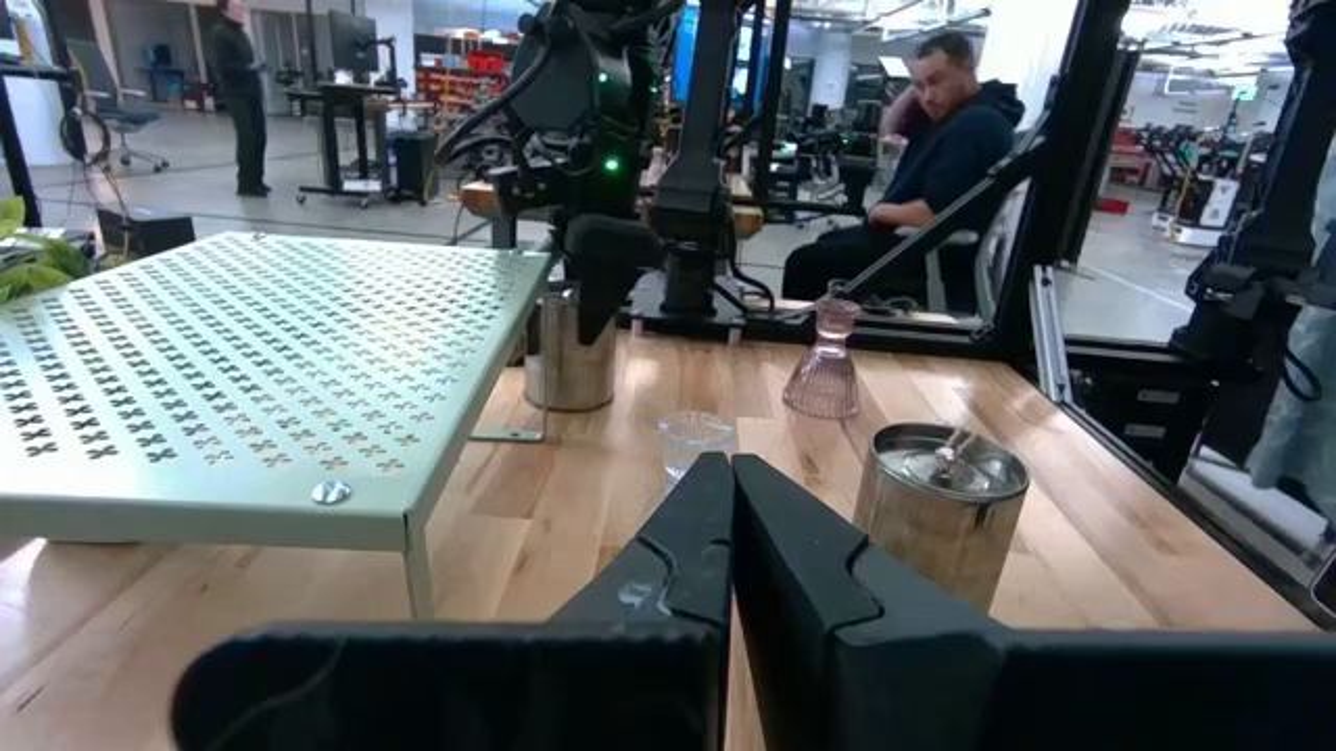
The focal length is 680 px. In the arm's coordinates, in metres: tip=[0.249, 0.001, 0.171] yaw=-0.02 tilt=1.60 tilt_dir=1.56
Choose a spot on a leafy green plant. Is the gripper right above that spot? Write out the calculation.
Leafy green plant: pixel (44, 261)
Spot straight below the gripper: (705, 731)
Error right in the picture ≈ -0.329 m
Error up in the picture ≈ 0.239 m
Picture right, in the arm's axes = (cos(yaw), sin(yaw)) = (cos(-0.02), sin(-0.02)) = (1.000, -0.020)
Picture up, in the arm's axes = (-sin(yaw), cos(yaw)) = (0.020, 1.000)
Move = error right × picture right + error up × picture up = -0.329 × (1.000, -0.020) + 0.239 × (0.020, 1.000) = (-0.324, 0.246) m
Goal = tip + move = (0.249, 0.001) + (-0.324, 0.246) = (-0.075, 0.247) m
Distance to move = √((-0.324)² + 0.246²) = 0.407 m
Lined up (within 0.02 m)? 0.407 ≥ 0.02, so no
